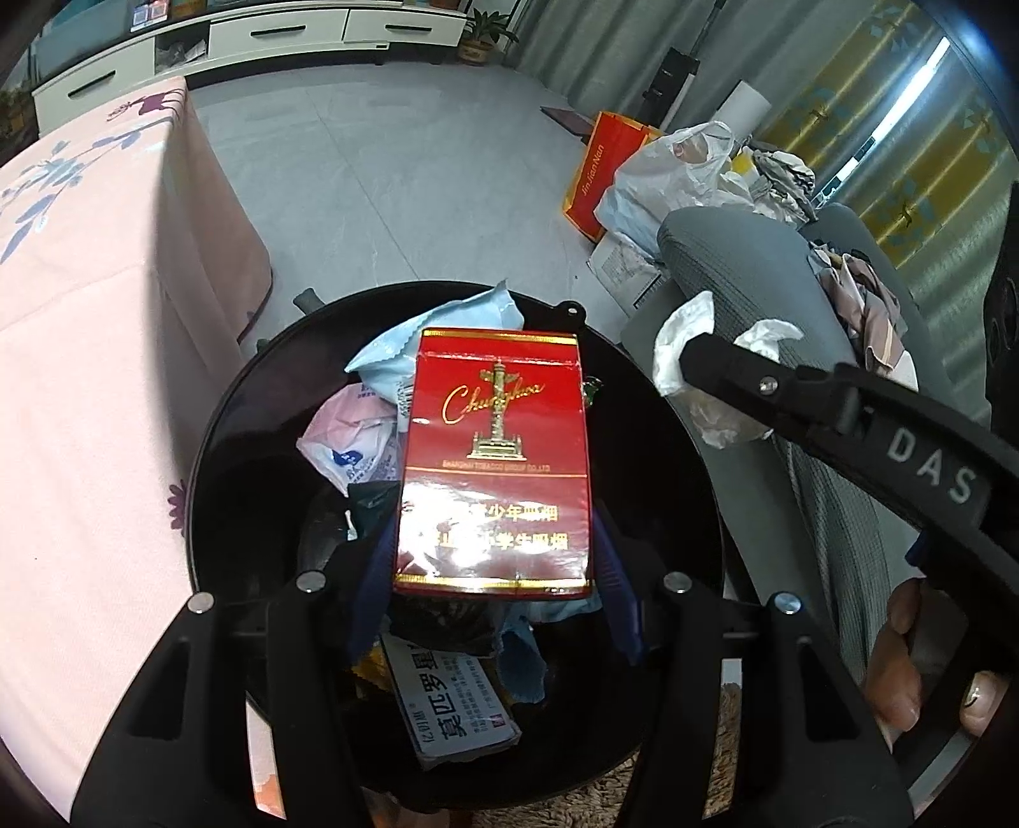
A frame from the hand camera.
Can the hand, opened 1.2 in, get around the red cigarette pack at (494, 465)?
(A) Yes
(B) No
B
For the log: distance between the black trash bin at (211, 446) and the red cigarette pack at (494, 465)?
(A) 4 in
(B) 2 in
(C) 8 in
A
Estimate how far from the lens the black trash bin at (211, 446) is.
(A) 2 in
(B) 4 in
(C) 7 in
B
